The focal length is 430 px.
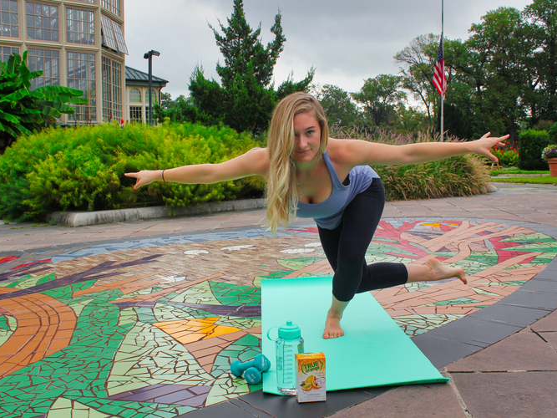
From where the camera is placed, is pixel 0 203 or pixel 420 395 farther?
pixel 0 203

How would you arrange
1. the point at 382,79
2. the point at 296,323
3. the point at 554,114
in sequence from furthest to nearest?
the point at 382,79 > the point at 554,114 > the point at 296,323

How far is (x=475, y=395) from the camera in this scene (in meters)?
1.83

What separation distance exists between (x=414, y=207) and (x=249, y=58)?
1212 cm

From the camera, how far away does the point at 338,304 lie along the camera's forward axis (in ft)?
8.26

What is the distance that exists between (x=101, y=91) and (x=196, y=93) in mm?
14043

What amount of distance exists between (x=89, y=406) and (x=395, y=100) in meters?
66.8

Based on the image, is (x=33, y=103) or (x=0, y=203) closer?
(x=0, y=203)

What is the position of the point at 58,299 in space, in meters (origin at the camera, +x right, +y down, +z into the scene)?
(-1.76, 0.72, 3.48)

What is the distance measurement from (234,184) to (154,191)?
1.67m

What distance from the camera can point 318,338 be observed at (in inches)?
98.6

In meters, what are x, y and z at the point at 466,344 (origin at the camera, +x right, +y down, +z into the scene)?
(1.05, 0.75, 2.36)

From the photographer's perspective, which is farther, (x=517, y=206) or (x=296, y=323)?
(x=517, y=206)

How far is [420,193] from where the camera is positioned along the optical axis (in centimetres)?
1075

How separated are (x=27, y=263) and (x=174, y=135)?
529 centimetres

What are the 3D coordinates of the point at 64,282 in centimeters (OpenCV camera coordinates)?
(-195, 67, 398)

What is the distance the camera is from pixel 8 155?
932 cm

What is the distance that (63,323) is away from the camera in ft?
9.62

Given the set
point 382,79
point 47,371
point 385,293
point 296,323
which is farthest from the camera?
point 382,79

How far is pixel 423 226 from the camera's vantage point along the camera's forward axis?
21.5 feet

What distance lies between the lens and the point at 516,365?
2.08 metres

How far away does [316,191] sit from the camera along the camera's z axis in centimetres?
242

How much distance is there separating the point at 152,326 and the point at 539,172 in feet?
72.5
